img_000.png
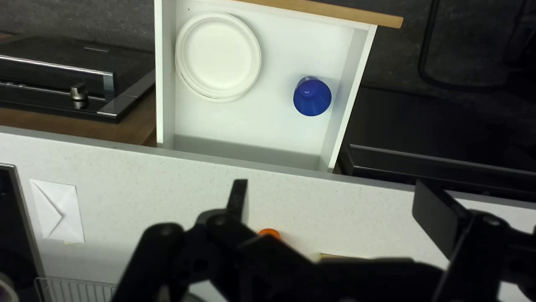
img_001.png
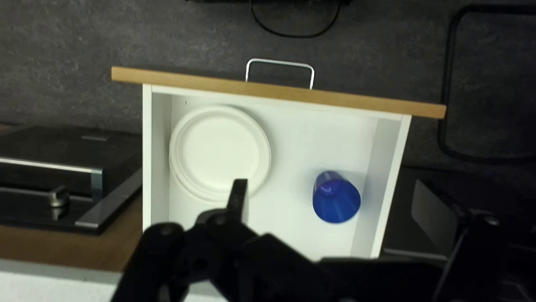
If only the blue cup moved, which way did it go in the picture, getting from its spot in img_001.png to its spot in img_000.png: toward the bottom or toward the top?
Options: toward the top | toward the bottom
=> toward the top
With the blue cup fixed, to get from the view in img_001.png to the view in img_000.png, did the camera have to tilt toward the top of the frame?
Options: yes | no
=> no
